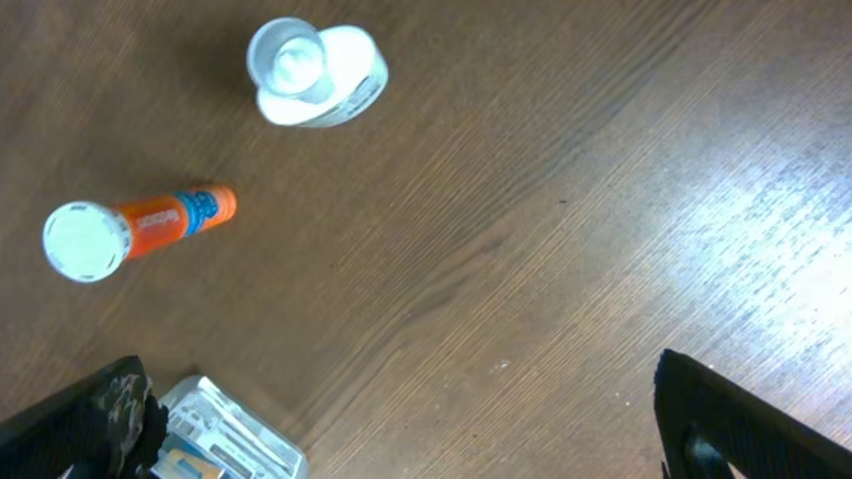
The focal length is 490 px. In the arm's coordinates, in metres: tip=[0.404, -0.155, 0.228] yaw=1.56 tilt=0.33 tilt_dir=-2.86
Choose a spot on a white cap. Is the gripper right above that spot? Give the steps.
White cap: at (88, 242)
Going straight down, the gripper lands at: (419, 217)
Gap right in the image ≈ -0.136 m
Gap up in the image ≈ 0.005 m (measured parallel to the ground, though from here the point appears below the landing spot)
Image right, in the arm's axes = (cos(yaw), sin(yaw)) = (cos(1.56), sin(1.56)) = (0.011, 1.000)
Image up, in the arm's axes = (-sin(yaw), cos(yaw)) = (-1.000, 0.011)
Move = gap right · image right + gap up · image up = -0.136 · (0.011, 1.000) + 0.005 · (-1.000, 0.011) = (-0.006, -0.136) m
Goal = tip + move = (0.404, -0.155) + (-0.006, -0.136) = (0.398, -0.291) m
Length of the move = √((-0.006)² + (-0.136)²) = 0.136 m
Lined up (within 0.02 m)? 0.136 ≥ 0.02, so no
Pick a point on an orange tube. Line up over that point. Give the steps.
Orange tube: at (168, 216)
Going straight down, the gripper lands at: (419, 217)
Gap right in the image ≈ -0.126 m
Gap up in the image ≈ 0.010 m
Image right, in the arm's axes = (cos(yaw), sin(yaw)) = (cos(1.56), sin(1.56)) = (0.011, 1.000)
Image up, in the arm's axes = (-sin(yaw), cos(yaw)) = (-1.000, 0.011)
Move = gap right · image right + gap up · image up = -0.126 · (0.011, 1.000) + 0.010 · (-1.000, 0.011) = (-0.011, -0.126) m
Goal = tip + move = (0.404, -0.155) + (-0.011, -0.126) = (0.393, -0.281) m
Length of the move = √((-0.011)² + (-0.126)²) = 0.126 m
Lined up to begin with (within 0.02 m)? 0.126 ≥ 0.02, so no
